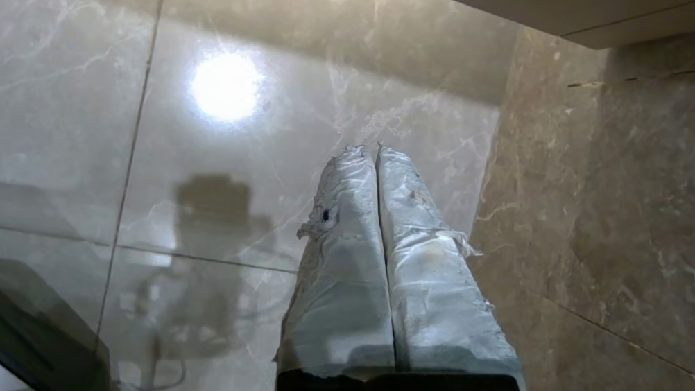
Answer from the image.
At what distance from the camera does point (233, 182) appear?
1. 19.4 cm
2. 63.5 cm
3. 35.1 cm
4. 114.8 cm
2.
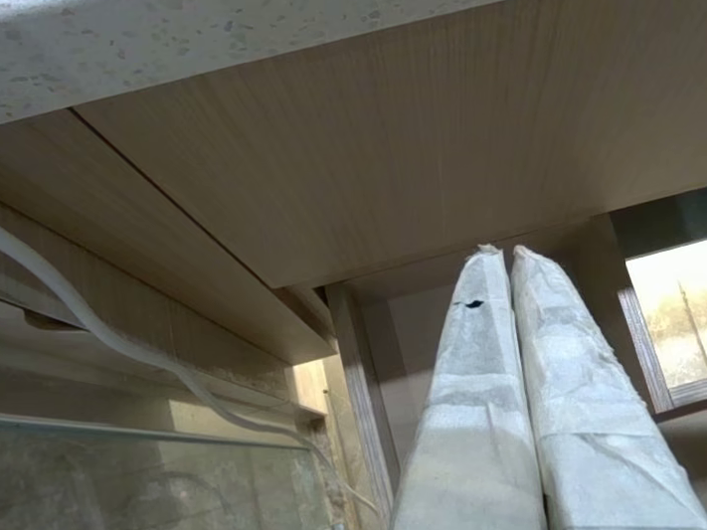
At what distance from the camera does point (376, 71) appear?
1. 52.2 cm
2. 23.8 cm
2.
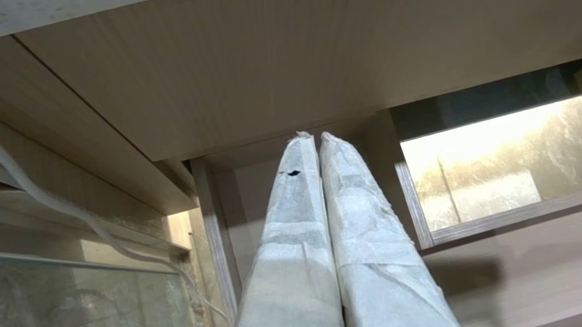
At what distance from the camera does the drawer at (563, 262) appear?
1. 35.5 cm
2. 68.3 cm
2.
